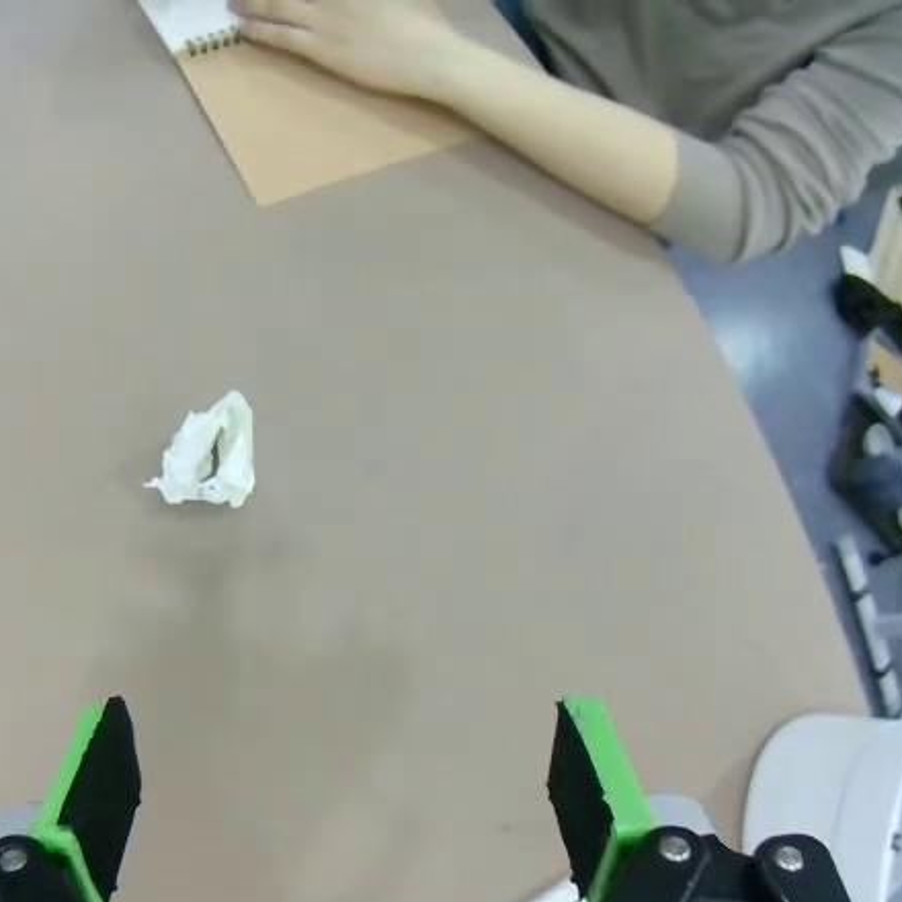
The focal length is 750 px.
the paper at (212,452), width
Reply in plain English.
That'd be about 0.046 m.
